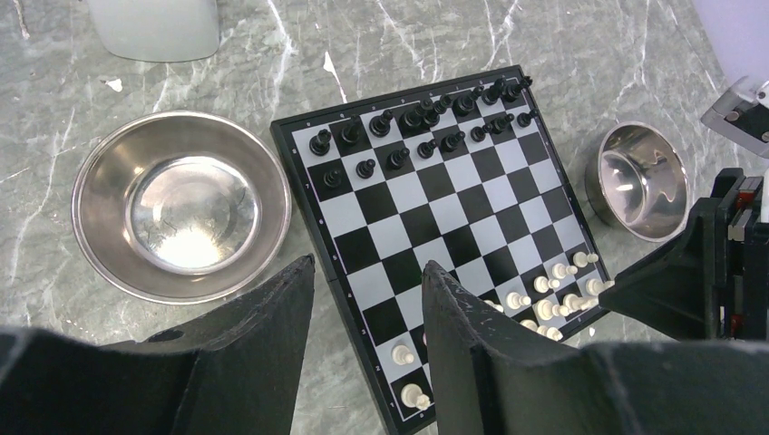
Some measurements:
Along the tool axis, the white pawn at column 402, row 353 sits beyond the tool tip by 3.8 cm.
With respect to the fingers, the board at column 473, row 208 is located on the right.
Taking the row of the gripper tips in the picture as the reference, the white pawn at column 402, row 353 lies below it.
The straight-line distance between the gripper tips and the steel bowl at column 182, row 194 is 22.0 cm.
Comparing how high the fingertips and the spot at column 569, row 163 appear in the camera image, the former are lower.
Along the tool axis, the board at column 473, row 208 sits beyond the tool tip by 16.5 cm.
